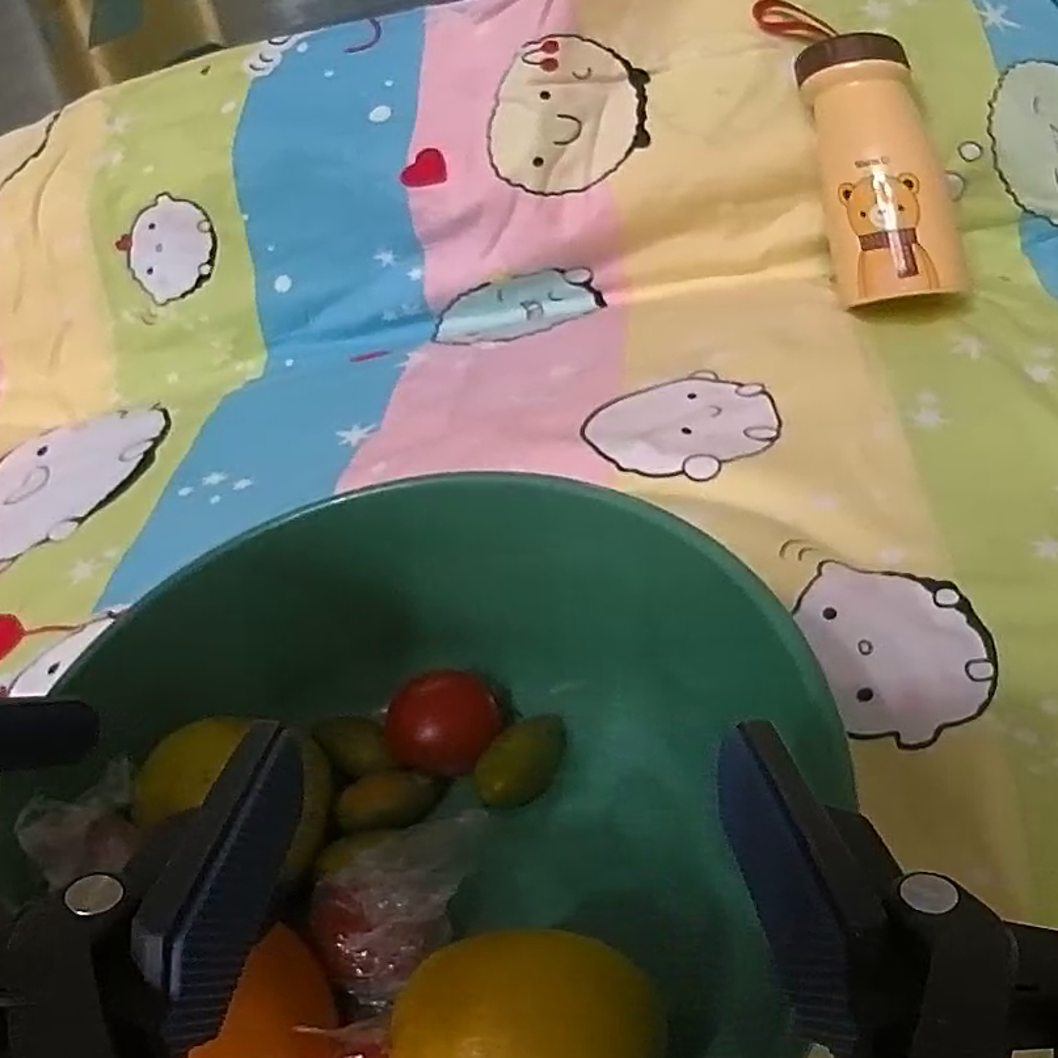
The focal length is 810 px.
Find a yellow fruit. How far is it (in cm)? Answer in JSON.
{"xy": [523, 1038], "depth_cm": 13.0}
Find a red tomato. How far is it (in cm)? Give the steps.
Pixel: (443, 719)
Opposite edges: (406, 766), (474, 677)
Apparent span = √((474 − 406)² + (766 − 677)²) = 112 px
Real span ≈ 3.4 cm
Depth = focal length × real span ÷ apparent span = 810 × 3.4 ÷ 112 = 24.6 cm
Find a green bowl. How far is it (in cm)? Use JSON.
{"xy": [597, 607], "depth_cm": 21.4}
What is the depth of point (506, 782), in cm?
21.8
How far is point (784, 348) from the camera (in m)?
0.367
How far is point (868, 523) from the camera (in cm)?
26.9
